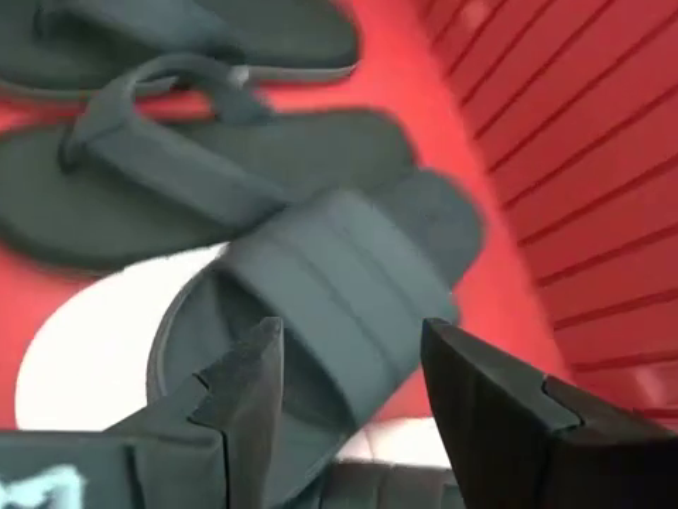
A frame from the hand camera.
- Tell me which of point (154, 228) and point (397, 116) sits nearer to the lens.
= point (154, 228)
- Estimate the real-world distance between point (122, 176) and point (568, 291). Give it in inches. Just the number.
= 11.9
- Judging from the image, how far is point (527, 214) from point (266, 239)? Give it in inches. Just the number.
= 8.9
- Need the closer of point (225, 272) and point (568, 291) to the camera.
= point (225, 272)
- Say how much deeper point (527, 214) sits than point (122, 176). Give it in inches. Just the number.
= 3.1
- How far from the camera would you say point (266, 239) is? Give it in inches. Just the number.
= 7.7
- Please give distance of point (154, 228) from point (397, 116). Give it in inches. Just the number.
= 8.6
